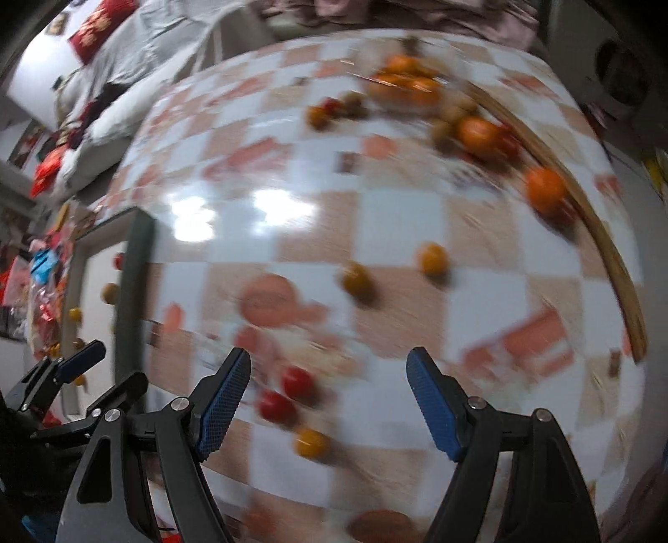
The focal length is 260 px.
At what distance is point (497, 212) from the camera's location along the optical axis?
6.55 inches

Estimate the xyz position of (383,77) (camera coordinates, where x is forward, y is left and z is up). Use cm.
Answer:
(18.7, -5.4, 20.5)

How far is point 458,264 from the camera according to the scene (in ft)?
0.545

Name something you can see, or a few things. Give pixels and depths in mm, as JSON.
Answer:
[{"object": "checked table", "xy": [400, 225], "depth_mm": 183}]

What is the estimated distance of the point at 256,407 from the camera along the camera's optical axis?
0.175 meters

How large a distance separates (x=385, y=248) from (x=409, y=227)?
0.083 feet

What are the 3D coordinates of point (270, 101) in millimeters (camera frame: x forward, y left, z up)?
(260, 73, 234)

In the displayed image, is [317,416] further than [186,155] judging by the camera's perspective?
No

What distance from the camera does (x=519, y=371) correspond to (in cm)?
13.7

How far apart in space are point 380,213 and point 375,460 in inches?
7.15

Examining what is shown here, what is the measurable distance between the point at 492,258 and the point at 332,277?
122mm

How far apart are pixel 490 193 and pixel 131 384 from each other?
30.2 cm

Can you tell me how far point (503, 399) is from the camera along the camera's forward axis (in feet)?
0.443

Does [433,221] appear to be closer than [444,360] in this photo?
No

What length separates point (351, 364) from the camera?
0.550 ft

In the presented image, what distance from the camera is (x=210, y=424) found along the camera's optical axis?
69 millimetres

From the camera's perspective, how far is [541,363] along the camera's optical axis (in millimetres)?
132
